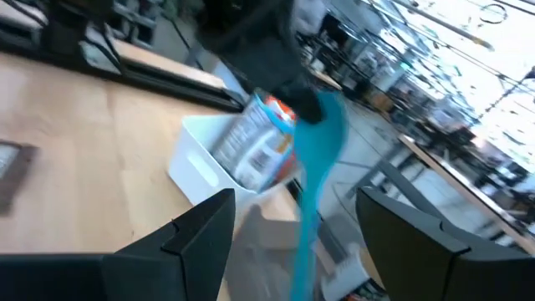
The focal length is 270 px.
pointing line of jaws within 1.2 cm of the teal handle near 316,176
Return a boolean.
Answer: false
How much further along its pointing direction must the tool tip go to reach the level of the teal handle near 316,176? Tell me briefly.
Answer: 5.3 cm in the pointing direction.
